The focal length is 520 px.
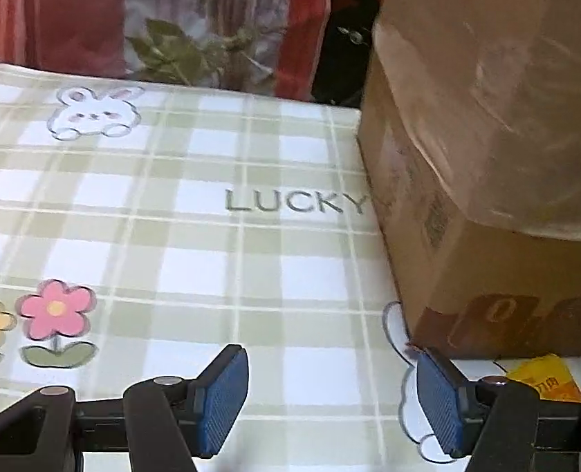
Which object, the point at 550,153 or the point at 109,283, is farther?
the point at 109,283

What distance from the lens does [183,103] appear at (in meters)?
0.392

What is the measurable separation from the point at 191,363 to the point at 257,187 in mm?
133

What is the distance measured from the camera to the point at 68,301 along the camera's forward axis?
244mm

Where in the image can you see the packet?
(546, 376)

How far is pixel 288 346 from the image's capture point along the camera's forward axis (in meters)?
0.243

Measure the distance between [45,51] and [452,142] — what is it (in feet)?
1.477

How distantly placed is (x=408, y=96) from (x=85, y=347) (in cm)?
19.3

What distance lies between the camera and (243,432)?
0.208m

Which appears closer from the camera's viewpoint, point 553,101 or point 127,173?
point 553,101

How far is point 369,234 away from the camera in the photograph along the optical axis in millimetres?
305

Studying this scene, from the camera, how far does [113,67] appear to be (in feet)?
1.816

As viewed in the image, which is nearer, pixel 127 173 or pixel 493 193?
pixel 493 193

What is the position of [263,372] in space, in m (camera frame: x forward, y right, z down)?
(0.231, -0.013, 0.062)

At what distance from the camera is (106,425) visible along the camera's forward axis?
3.64 inches

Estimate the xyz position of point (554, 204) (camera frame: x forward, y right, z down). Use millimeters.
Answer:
(172, 96, -12)

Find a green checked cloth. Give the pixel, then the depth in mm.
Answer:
(133, 218), 293 mm

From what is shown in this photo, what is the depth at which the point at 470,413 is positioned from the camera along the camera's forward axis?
0.322ft

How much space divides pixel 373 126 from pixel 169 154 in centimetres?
13.7
